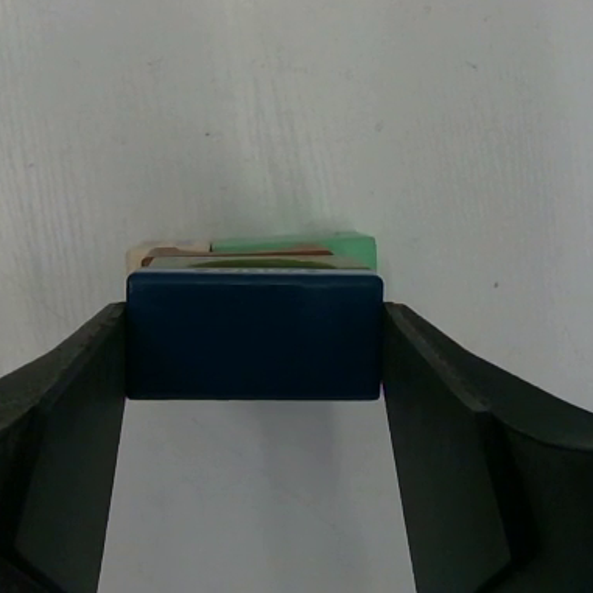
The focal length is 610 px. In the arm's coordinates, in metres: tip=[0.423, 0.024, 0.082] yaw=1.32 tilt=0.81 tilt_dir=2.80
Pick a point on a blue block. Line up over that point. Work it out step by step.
Blue block: at (224, 332)
Spot straight below the gripper: (260, 302)
Gap right in the image ≈ -0.009 m
Gap up in the image ≈ -0.005 m
Image right, in the arm's axes = (cos(yaw), sin(yaw)) = (cos(1.32), sin(1.32)) = (0.248, 0.969)
Image up, in the arm's axes = (-sin(yaw), cos(yaw)) = (-0.969, 0.248)
Move = gap right · image right + gap up · image up = -0.009 · (0.248, 0.969) + (-0.005) · (-0.969, 0.248) = (0.003, -0.010) m
Goal = tip + move = (0.423, 0.024) + (0.003, -0.010) = (0.426, 0.014) m
Length of the move = √(0.003² + (-0.010)²) = 0.010 m
Lined up to begin with (within 0.02 m)? 0.010 < 0.02, so yes
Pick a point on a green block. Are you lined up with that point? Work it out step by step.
Green block: at (352, 242)
Spot straight below the gripper: (260, 302)
Gap right in the image ≈ 0.039 m
Gap up in the image ≈ 0.008 m
Image right, in the arm's axes = (cos(yaw), sin(yaw)) = (cos(1.32), sin(1.32)) = (0.248, 0.969)
Image up, in the arm's axes = (-sin(yaw), cos(yaw)) = (-0.969, 0.248)
Move = gap right · image right + gap up · image up = 0.039 · (0.248, 0.969) + 0.008 · (-0.969, 0.248) = (0.002, 0.040) m
Goal = tip + move = (0.423, 0.024) + (0.002, 0.040) = (0.425, 0.064) m
Length of the move = √(0.002² + 0.040²) = 0.040 m
Lined up (within 0.02 m)? 0.040 ≥ 0.02, so no
